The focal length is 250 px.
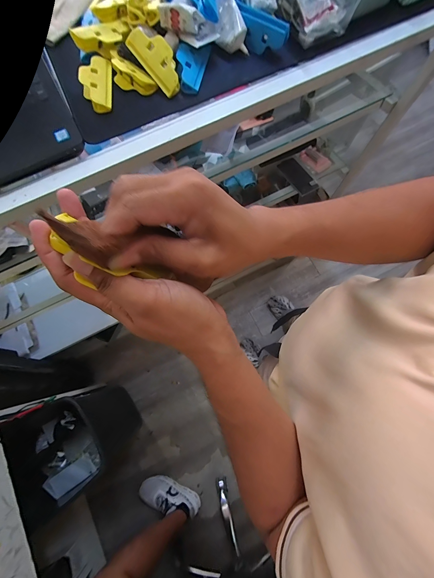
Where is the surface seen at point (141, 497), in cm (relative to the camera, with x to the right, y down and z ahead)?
(-34.5, 94.9, 114.7)

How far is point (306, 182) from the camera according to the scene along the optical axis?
34.39 inches

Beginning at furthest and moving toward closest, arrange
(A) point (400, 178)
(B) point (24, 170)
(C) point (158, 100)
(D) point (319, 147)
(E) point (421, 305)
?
(A) point (400, 178), (D) point (319, 147), (C) point (158, 100), (B) point (24, 170), (E) point (421, 305)

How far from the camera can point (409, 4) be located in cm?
43.9

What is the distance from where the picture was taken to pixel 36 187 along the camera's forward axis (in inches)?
14.70

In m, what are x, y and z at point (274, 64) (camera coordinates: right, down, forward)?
(0.095, -0.373, 0.418)

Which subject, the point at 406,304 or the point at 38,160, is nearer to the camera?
the point at 406,304

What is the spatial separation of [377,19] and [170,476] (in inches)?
64.45

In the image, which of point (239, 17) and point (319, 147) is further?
point (319, 147)

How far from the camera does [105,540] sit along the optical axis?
1.127m

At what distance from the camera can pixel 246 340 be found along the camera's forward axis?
4.293 ft

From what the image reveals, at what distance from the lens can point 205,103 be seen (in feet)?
1.336

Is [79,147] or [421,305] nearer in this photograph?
[421,305]

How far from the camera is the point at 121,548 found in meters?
0.863

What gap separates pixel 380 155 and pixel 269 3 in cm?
152.6

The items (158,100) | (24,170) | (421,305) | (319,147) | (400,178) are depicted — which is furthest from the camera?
(400,178)

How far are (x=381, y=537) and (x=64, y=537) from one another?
4.695ft

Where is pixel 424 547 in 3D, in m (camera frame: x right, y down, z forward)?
(0.103, 0.129, 0.125)

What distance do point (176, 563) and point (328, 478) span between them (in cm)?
141.0

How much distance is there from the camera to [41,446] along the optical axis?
96.8 cm

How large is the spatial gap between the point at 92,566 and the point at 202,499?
48.8cm

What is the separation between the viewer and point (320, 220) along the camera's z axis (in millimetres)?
242

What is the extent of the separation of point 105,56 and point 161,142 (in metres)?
0.181
